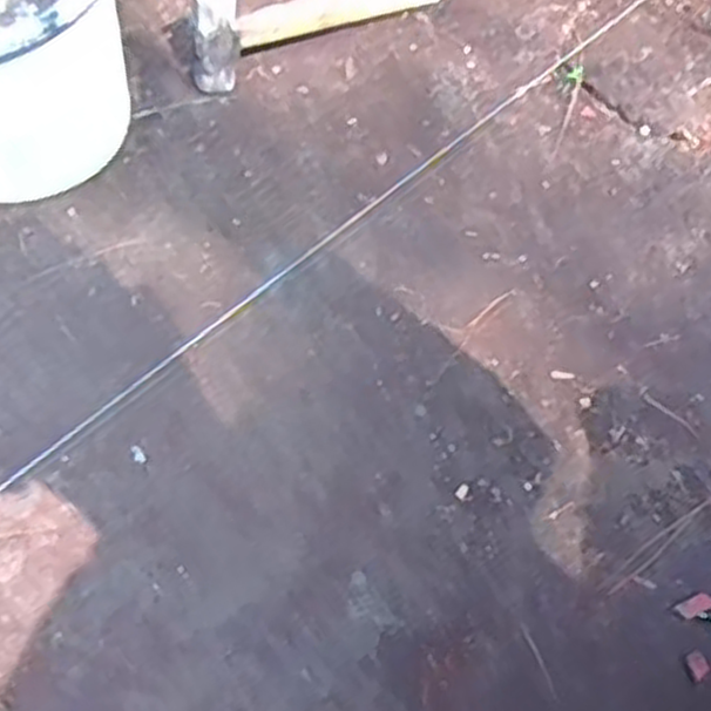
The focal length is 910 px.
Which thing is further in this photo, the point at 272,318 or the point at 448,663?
the point at 272,318

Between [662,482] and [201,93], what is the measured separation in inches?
22.25

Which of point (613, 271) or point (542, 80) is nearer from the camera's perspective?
point (613, 271)

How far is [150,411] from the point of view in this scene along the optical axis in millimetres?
715

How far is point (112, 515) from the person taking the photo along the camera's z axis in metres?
0.67

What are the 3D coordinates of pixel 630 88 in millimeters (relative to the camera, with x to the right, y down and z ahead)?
(264, -256, 876)

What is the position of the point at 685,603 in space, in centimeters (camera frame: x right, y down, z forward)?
(23.1, 17.4, 62.1)

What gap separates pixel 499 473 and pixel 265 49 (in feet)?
1.67

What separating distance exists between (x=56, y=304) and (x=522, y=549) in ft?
1.41

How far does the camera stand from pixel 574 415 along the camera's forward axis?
2.309 ft

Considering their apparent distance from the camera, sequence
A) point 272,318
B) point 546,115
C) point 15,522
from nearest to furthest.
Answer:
point 15,522, point 272,318, point 546,115

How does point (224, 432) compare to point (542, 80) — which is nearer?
point (224, 432)

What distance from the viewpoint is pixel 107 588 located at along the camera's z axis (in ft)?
2.11

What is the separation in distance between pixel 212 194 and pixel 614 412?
1.321 feet

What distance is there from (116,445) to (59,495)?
0.179 feet

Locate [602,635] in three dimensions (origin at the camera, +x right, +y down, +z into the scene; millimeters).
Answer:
(170, 193, 612)

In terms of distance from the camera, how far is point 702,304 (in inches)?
29.56

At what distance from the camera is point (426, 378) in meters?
0.73

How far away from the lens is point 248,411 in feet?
2.34

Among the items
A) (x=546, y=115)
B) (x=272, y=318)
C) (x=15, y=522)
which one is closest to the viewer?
(x=15, y=522)

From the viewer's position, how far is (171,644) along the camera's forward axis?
617mm

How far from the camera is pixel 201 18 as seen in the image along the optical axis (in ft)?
2.76

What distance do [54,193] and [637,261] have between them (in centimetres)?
51.7
